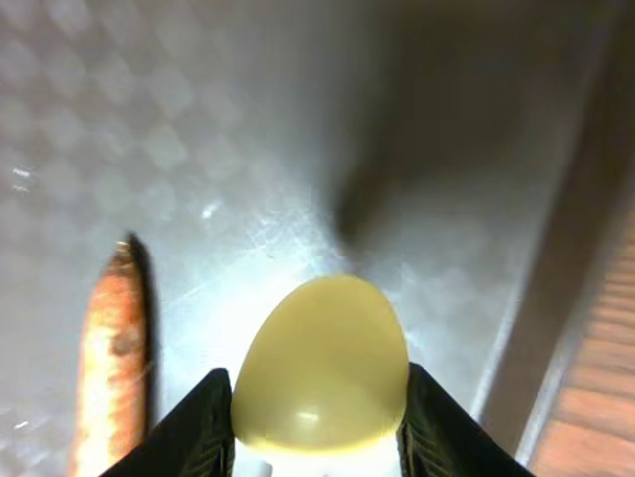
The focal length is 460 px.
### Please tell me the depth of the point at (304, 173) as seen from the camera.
About 14.1 cm

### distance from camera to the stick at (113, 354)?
About 14.6 cm

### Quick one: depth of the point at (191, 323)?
About 15.8 cm

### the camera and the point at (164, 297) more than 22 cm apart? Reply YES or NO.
NO

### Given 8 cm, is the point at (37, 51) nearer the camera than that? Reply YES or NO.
NO

